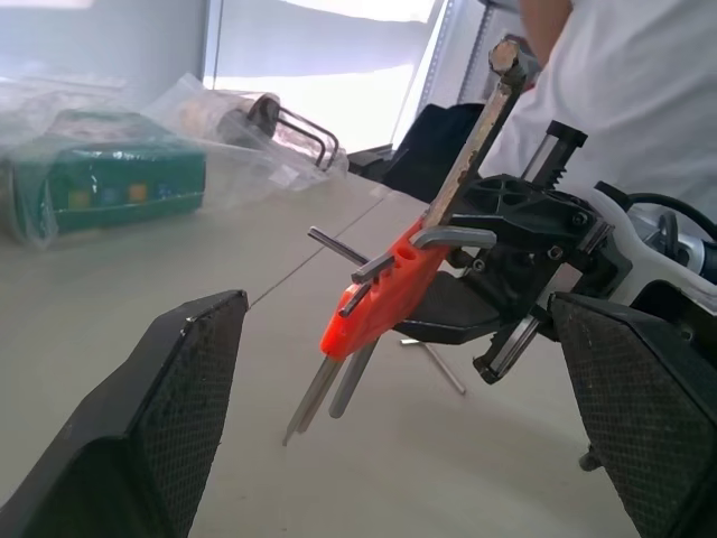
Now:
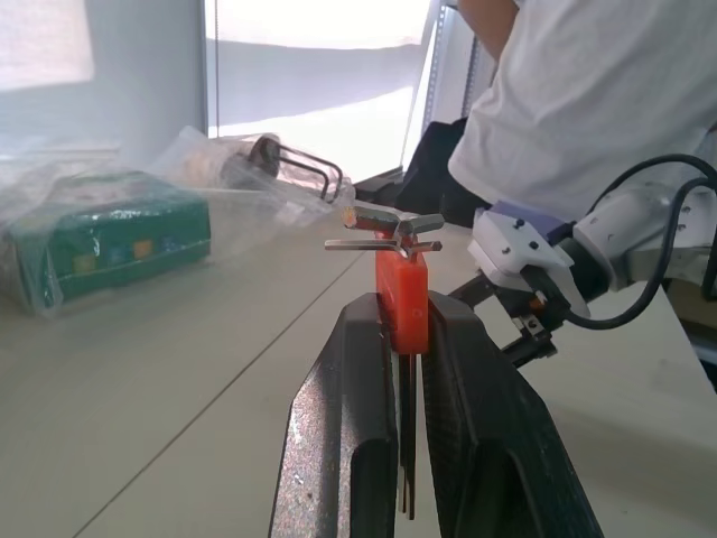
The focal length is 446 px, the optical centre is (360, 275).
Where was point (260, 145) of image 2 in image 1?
[261, 104]
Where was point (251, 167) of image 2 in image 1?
[249, 125]
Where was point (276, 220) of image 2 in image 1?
[270, 181]
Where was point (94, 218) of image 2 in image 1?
[95, 155]
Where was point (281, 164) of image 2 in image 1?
[278, 125]
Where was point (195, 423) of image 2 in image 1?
hidden
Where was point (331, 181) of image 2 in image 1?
[327, 149]
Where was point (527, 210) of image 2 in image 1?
hidden
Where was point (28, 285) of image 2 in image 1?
[22, 213]
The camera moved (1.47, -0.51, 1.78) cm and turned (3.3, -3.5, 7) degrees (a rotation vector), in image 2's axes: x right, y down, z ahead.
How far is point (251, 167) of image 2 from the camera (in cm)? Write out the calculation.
Same point in image 1: (249, 125)
Lens distortion: small
Without the rotation = (249, 125) rotated by (-3.3, 3.5, -7) degrees = (264, 167)
Shift in x = 264 - 251 = 13 px
Pixels from centre = 264 - 360 = -96 px
Depth = (focal length * move right - pixels from centre * move ahead) / shift = (446 * 1.47 - (-96) * 1.78) / 13 = (655.62 - (-170.88)) / 13 = 826.5 / 13 = 63.6 cm
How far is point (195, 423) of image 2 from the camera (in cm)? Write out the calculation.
Same point in image 1: hidden, so can't triangulate
Depth ≈ 29.9 cm
